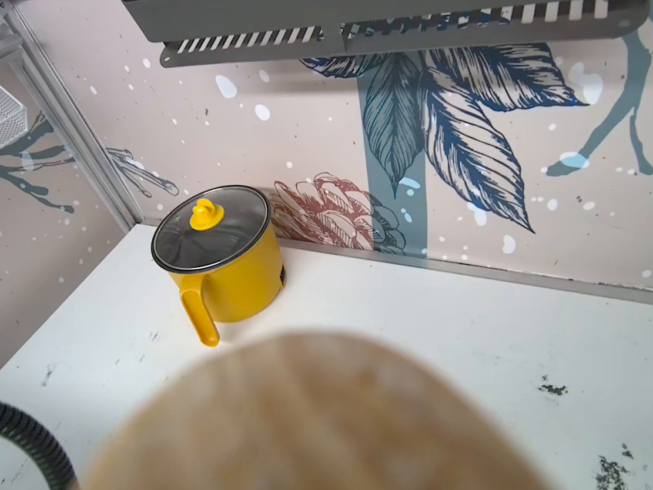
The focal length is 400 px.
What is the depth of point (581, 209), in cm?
48.6
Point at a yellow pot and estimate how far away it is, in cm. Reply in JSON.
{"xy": [217, 249], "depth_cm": 51.6}
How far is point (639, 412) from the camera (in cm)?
40.7
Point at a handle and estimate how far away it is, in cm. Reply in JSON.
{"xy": [193, 281], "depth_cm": 49.6}
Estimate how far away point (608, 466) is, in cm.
38.2
